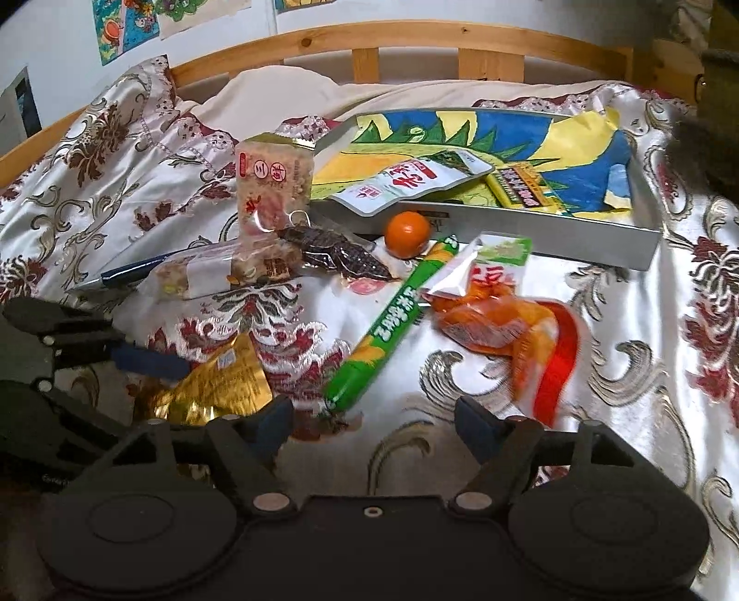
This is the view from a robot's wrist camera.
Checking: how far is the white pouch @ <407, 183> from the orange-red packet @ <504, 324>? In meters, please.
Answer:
0.156 m
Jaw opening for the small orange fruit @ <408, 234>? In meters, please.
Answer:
0.031 m
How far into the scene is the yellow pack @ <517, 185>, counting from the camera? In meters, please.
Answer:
0.263 m
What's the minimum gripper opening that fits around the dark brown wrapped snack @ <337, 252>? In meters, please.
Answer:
0.026 m
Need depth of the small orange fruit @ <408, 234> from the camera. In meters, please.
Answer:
0.226 m
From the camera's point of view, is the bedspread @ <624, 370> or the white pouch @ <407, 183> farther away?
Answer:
the white pouch
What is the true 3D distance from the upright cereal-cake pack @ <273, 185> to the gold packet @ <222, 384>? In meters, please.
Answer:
0.158 m
